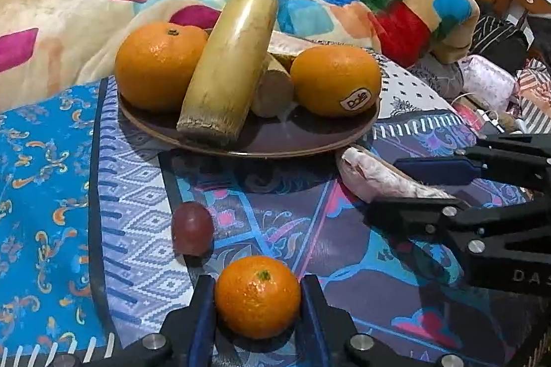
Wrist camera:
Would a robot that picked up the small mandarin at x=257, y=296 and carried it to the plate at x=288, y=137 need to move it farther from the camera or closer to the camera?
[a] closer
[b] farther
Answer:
[b]
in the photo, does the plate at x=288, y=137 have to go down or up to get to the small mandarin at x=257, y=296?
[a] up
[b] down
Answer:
[b]
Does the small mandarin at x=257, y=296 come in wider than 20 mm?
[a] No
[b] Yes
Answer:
[b]
